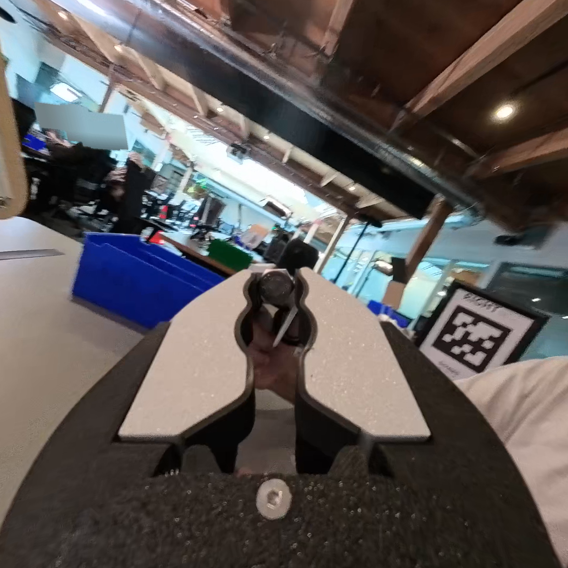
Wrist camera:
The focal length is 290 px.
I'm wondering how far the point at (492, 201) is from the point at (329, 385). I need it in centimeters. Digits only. 495.2
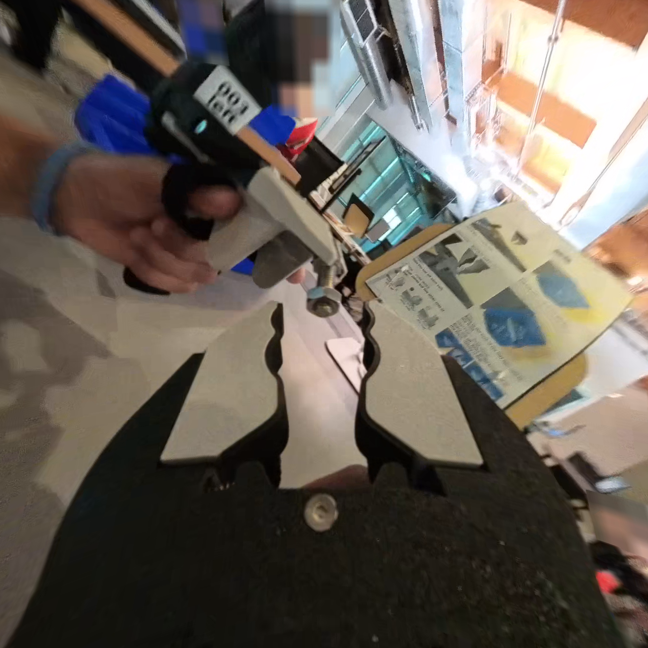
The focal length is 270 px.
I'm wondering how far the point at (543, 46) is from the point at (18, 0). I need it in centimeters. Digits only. 433.7
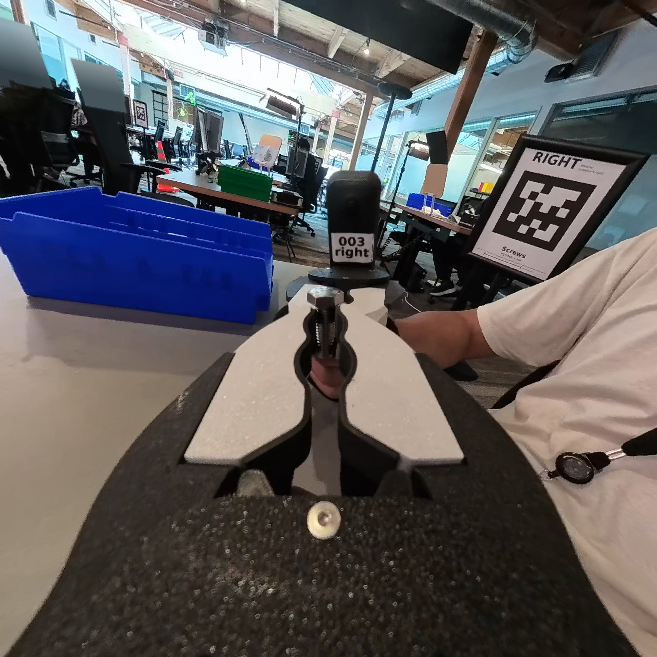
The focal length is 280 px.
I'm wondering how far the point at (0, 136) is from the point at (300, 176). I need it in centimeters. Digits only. 276.1
